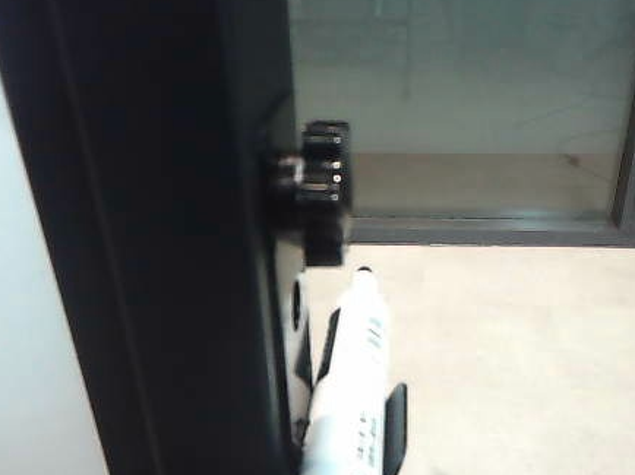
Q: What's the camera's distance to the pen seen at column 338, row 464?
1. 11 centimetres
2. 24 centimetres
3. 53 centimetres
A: 1
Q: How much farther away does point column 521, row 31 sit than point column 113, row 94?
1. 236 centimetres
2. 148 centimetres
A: 2
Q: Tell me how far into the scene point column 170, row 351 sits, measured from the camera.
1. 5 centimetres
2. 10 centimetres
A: 2
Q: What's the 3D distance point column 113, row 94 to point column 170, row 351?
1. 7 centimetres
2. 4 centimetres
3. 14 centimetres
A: 2
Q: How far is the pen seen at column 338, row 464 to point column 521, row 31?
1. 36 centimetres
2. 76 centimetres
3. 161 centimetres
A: 3
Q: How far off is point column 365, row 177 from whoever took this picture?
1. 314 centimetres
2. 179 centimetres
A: 2
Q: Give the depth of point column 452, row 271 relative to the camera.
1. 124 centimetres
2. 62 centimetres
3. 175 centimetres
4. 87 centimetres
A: 3
